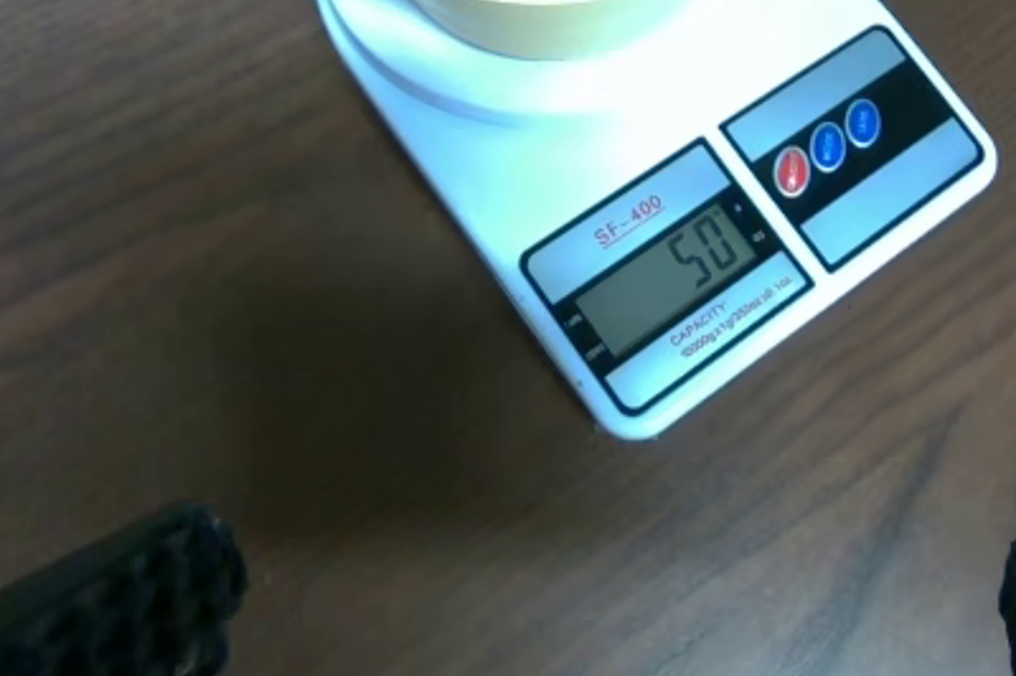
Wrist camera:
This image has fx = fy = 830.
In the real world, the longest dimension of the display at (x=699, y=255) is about 5.1 cm.
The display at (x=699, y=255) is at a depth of 23.9 cm.
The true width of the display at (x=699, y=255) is 2.0 cm.
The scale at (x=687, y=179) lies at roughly 24.5 cm from the camera.
